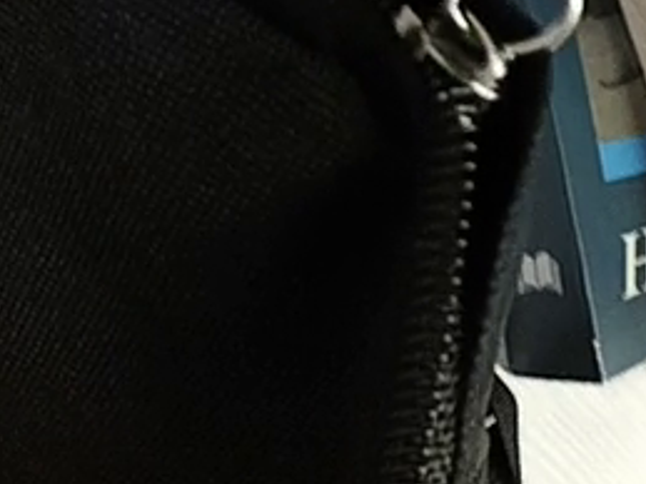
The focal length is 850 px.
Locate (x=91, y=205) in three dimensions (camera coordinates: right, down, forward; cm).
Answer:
(-4.0, -0.5, 14.3)

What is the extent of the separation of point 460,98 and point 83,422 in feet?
0.296

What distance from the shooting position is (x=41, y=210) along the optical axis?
143 mm

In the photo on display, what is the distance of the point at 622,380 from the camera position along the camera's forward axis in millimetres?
263

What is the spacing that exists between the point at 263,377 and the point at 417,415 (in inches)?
2.23

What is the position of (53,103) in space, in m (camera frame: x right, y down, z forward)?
(-0.046, -0.023, 0.139)

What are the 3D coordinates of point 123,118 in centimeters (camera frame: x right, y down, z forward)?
(-3.3, -2.0, 13.8)

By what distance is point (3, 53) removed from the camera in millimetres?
138

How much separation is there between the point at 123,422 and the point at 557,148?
13.0 centimetres

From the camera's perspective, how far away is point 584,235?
0.216m

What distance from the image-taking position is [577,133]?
21.8 centimetres

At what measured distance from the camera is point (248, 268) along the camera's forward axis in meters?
0.143

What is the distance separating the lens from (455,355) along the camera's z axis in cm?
10.0

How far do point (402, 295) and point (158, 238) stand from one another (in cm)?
5.6

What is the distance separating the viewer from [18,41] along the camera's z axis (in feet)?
0.449

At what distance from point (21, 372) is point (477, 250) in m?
0.087

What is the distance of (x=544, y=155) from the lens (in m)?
0.218
